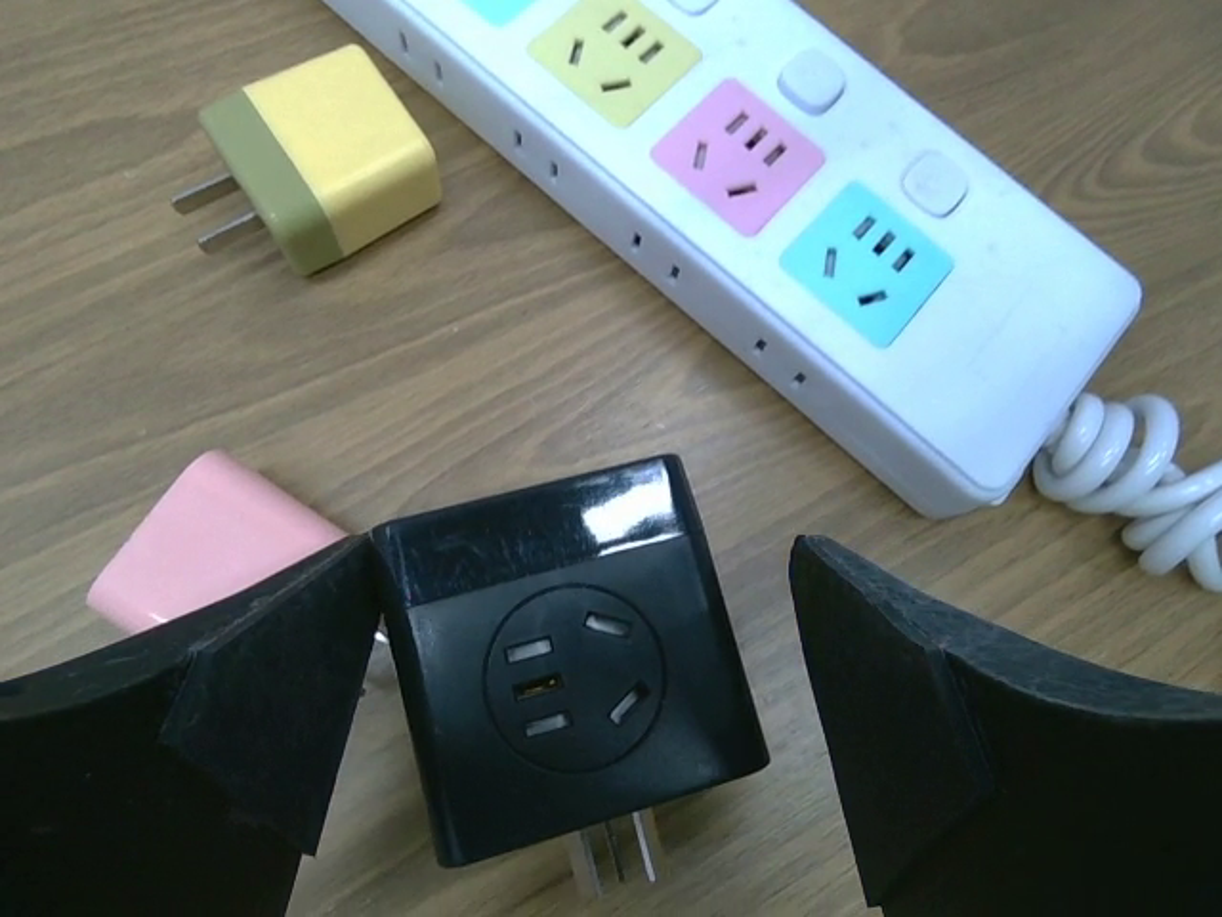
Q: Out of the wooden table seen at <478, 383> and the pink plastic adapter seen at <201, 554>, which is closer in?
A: That would be the pink plastic adapter.
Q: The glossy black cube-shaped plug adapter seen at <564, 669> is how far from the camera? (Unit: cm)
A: Around 12.8cm.
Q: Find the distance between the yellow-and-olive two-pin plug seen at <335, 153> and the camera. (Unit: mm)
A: About 178mm.
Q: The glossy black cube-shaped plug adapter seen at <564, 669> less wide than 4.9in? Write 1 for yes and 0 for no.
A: 1
